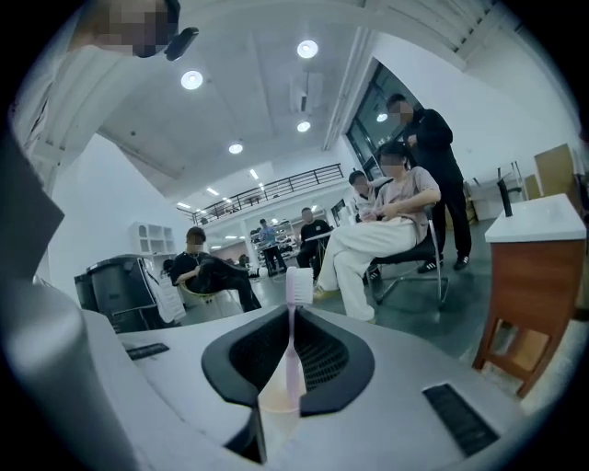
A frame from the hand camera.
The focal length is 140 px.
Prompt: How much distance separates the camera from point x=275, y=288?
Response: 2.32 m

Prompt: Taking 1.2 m as the threshold, is point x=306, y=212 beyond it from the camera? Return a boolean.
Response: true

Prompt: Is point x=253, y=175 or is point x=399, y=166 the farther one from the camera?
Response: point x=253, y=175

Prompt: Quick one: depth of point x=256, y=214?
Response: 5.60 m

Prompt: Tell me how far into the scene point x=269, y=205 sits, measured from the camera.
Response: 5.61 m

